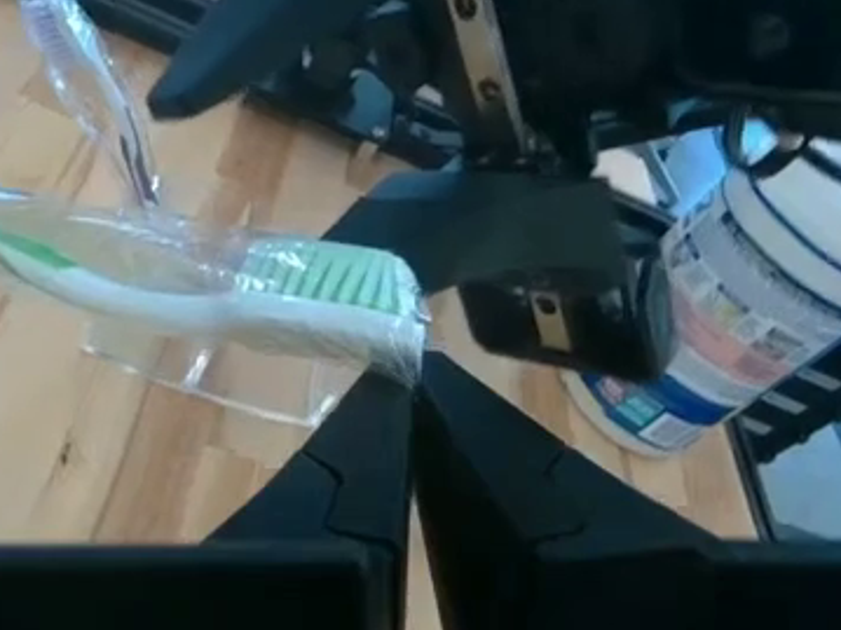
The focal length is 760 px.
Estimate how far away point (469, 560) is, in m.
0.075
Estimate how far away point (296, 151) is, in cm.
55.2
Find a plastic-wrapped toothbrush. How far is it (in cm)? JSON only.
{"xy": [71, 43], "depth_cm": 27.2}
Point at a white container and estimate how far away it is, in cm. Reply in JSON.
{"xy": [795, 256], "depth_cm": 37.9}
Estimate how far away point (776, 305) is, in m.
0.394
